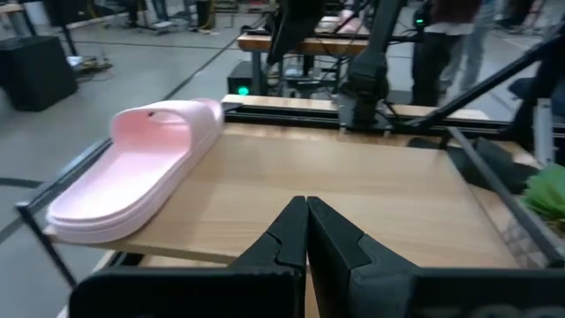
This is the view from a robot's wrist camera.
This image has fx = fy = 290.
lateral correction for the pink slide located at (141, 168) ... left
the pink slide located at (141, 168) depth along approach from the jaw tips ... 17.0 centimeters
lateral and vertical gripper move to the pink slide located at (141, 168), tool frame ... 15.4 centimeters left / 4.9 centimeters down
